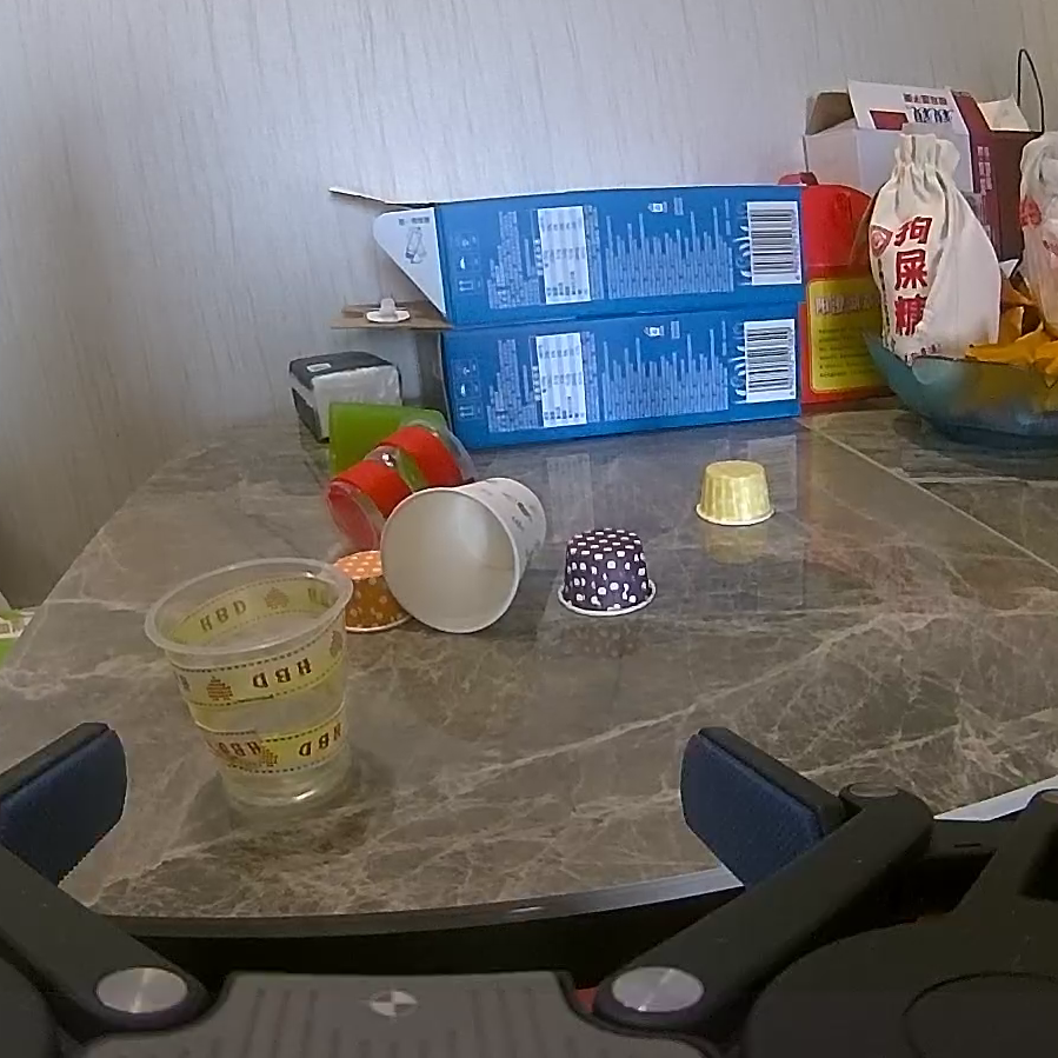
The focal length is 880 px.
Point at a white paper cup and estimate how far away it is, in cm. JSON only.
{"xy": [458, 550], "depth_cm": 41.5}
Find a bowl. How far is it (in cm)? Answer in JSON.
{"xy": [967, 400], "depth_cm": 53.5}
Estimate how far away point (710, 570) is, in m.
0.450
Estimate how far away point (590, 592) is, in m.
0.423
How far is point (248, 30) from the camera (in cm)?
83.0
